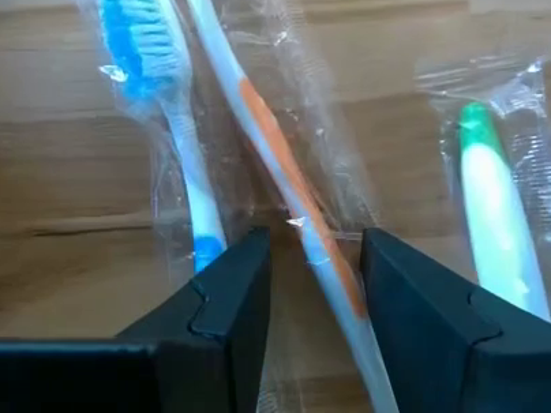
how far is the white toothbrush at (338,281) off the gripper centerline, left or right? 0.2 inches to the right.
